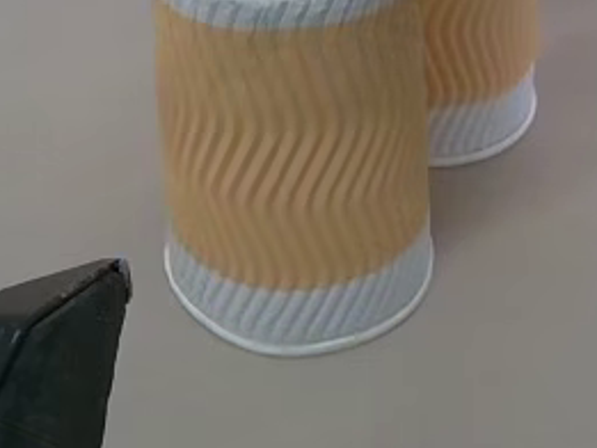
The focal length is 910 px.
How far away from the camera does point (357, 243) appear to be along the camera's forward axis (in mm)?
197

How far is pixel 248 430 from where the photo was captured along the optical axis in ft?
0.643

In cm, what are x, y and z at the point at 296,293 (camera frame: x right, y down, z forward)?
(0.0, 1.5, 20.1)

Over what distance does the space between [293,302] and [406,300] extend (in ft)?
0.099

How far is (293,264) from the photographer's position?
19.6cm

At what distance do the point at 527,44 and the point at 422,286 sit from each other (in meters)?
0.081

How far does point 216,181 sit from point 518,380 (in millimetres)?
80

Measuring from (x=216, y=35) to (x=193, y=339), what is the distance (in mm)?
79

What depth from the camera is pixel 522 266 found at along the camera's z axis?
226 mm

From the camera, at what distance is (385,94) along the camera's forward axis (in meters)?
0.181

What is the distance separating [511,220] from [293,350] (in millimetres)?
71

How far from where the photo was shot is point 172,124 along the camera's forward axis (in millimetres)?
187

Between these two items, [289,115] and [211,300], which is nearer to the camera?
[289,115]

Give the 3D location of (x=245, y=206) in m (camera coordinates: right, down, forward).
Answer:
(-0.011, -0.004, 0.188)

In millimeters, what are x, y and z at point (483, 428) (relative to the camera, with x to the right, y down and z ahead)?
(40, 44, 192)

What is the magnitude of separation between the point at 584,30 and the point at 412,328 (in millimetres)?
145

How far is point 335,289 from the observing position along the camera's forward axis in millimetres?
202

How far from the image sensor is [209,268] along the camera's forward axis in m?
0.204

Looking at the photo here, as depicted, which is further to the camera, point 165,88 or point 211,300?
point 211,300

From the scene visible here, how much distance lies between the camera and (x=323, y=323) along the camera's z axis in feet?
0.683
